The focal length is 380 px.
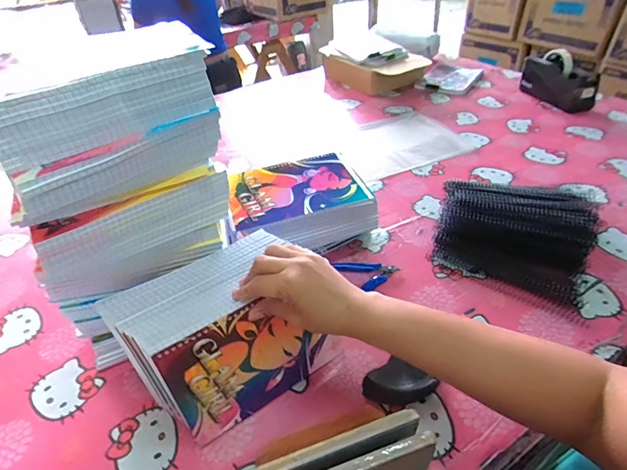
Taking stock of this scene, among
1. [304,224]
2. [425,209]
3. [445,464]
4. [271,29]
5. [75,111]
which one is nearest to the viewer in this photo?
[75,111]

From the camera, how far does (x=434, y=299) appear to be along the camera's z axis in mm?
560

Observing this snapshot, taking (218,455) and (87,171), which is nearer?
(87,171)

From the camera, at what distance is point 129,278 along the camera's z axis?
1.443ft

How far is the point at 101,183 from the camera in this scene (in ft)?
1.21

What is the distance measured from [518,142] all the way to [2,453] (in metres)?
1.04

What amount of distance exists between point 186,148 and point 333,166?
28.2 centimetres

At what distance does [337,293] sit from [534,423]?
0.20 m

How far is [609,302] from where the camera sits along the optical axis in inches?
21.01

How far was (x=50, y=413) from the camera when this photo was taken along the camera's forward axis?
1.526 feet

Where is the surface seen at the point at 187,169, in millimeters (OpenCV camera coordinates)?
(-139, -72, 425)

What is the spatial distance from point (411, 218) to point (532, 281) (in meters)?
0.22

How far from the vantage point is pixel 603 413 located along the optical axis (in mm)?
294

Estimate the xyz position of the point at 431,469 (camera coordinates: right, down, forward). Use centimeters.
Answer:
(12.1, 24.1, 39.5)

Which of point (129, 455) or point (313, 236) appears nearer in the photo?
point (129, 455)

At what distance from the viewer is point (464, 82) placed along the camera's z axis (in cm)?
118.4

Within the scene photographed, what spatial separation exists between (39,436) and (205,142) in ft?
1.28

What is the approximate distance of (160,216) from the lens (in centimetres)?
41.9

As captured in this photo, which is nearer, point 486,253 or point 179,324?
point 179,324

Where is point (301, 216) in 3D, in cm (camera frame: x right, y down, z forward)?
(-1.7, -2.7, 54.4)

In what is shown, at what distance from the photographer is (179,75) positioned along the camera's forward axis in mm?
377

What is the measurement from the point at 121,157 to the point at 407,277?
0.42 m

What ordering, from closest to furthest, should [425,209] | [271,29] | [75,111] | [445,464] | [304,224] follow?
[75,111] → [445,464] → [304,224] → [425,209] → [271,29]
